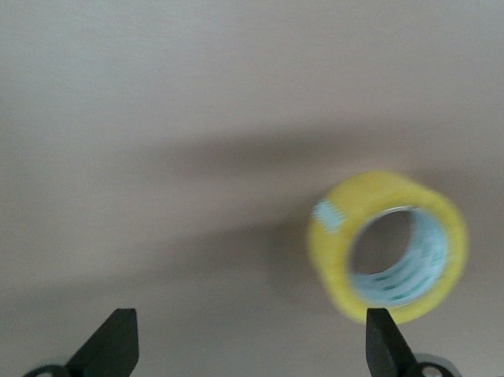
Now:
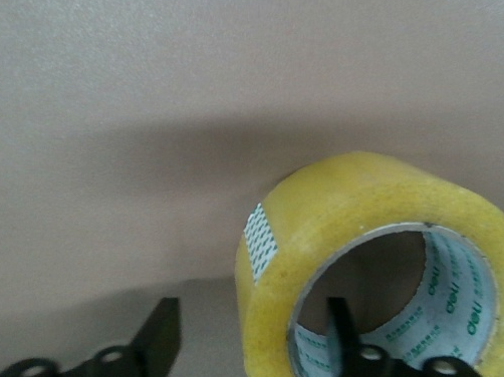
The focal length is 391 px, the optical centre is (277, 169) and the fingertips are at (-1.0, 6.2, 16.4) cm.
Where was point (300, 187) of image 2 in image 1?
[348, 189]
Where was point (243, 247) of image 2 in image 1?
[315, 220]
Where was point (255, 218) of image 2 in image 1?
[323, 203]
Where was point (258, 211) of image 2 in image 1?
[324, 201]
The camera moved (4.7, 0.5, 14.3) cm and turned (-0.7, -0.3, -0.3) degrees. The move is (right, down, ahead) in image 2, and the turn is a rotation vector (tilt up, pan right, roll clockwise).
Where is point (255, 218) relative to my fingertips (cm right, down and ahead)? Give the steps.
Match in image 1: (323, 203)
Lens distortion: small
With the camera's turn undone = (323, 203) rotated by (0.7, 0.3, 0.3) degrees = (325, 198)
Parallax in x = 325 − 255 = 70 px
Pixels from centre = 325 − 277 = 48 px
Depth = (focal length × move right − pixels from centre × move ahead) ÷ parallax = (391 × 4.7 − 48 × 14.3) ÷ 70 = (1837.7 − 686.4) ÷ 70 = 1151.3 ÷ 70 = 16.4 cm
Right of the camera = (x − centre x) × depth ÷ focal length = (255 − 277) × 16.4 ÷ 391 = -0.9 cm
Down from the camera = (y − centre y) × depth ÷ focal length = (218 − 169) × 16.4 ÷ 391 = 2.1 cm
Offset = (right, down, depth) − fingertips = (-0.9, 2.1, 16.4) − (-1.0, 6.2, 16.4) = (0.1, -4.1, 0.0) cm
Would closing now pinch that exact spot? no
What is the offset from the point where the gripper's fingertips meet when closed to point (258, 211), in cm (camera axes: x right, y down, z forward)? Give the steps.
Match in image 1: (324, 201)
Lens distortion: small
With the camera's turn undone = (324, 201) rotated by (0.7, 0.3, 0.3) degrees = (326, 196)
Parallax in x = 326 − 258 = 68 px
Pixels from centre = 326 − 277 = 49 px
Depth = (focal length × move right − pixels from centre × move ahead) ÷ parallax = (391 × 4.7 − 49 × 14.3) ÷ 68 = (1837.7 − 700.7) ÷ 68 = 1137 ÷ 68 = 16.7 cm
Right of the camera = (x − centre x) × depth ÷ focal length = (258 − 277) × 16.7 ÷ 391 = -0.8 cm
Down from the camera = (y − centre y) × depth ÷ focal length = (211 − 169) × 16.7 ÷ 391 = 1.8 cm
Offset = (right, down, depth) − fingertips = (-0.8, 1.8, 16.7) − (-1.0, 6.2, 16.4) = (0.2, -4.4, 0.3) cm
Would closing now pinch that exact spot? no
